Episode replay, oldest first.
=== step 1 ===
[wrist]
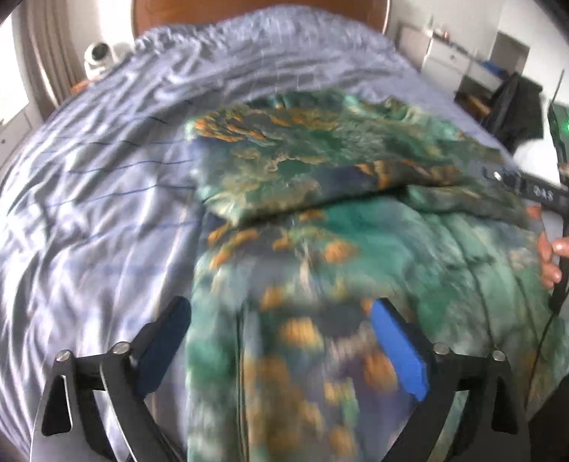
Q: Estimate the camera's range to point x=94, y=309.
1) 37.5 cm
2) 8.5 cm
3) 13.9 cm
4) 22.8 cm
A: 3) 13.9 cm
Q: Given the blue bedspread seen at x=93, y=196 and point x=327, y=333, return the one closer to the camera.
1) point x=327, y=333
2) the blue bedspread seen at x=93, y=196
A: 1) point x=327, y=333
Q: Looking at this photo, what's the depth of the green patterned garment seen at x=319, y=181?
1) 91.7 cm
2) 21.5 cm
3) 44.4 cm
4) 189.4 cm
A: 2) 21.5 cm
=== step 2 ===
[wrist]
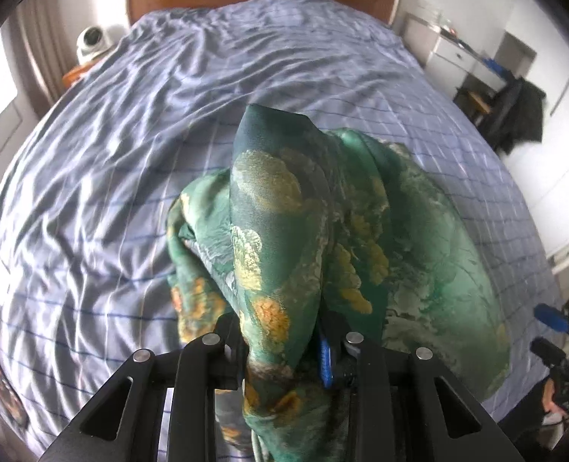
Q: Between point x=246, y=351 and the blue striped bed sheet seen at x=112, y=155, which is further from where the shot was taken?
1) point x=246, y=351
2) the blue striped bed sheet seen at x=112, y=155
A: 2) the blue striped bed sheet seen at x=112, y=155
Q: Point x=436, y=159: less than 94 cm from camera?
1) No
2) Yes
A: 2) Yes
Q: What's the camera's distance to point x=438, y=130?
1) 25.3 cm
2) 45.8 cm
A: 2) 45.8 cm
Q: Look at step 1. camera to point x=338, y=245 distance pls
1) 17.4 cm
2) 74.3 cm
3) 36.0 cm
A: 1) 17.4 cm
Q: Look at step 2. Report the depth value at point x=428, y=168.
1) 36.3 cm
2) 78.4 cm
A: 1) 36.3 cm
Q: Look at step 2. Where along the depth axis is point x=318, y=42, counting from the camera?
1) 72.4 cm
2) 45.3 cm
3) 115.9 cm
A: 1) 72.4 cm
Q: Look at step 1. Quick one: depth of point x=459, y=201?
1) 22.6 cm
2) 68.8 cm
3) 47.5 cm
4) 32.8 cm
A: 1) 22.6 cm
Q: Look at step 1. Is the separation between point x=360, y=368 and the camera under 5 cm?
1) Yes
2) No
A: 2) No
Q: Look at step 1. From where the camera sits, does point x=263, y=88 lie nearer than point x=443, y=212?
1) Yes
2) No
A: 2) No
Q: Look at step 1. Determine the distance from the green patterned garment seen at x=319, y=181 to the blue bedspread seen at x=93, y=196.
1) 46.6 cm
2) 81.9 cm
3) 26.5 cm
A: 3) 26.5 cm
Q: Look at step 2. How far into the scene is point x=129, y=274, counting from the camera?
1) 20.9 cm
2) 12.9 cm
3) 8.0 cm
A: 1) 20.9 cm
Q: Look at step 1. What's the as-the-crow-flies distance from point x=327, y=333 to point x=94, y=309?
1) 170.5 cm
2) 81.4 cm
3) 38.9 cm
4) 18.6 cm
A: 4) 18.6 cm
